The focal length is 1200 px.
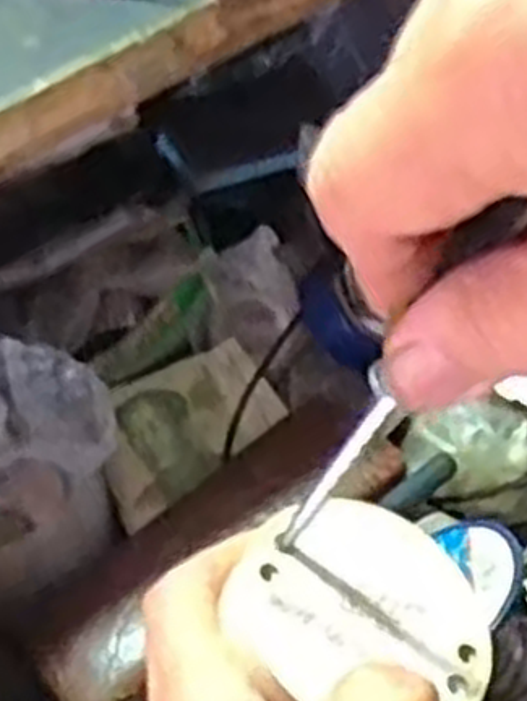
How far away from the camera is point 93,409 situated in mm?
408

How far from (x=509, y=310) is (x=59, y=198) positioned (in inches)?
12.66

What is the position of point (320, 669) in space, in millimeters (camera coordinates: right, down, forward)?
(12, 70, 258)

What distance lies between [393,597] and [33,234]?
10.07 inches

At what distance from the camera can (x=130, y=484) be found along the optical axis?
44.9 centimetres

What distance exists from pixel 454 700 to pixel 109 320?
23.6 centimetres

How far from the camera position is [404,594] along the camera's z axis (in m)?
0.283

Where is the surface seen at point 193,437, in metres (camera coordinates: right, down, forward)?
(-0.028, 0.034, 0.471)

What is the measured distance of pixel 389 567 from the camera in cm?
28.7

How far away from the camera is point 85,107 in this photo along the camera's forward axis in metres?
0.349

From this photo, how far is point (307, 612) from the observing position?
0.268 meters

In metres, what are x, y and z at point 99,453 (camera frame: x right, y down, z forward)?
(-0.056, 0.036, 0.410)

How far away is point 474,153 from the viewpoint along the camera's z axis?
6.67 inches

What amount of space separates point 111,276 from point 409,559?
8.38 inches

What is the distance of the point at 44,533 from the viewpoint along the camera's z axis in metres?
0.423

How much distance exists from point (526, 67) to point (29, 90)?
21.1 centimetres

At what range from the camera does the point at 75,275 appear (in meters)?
0.465
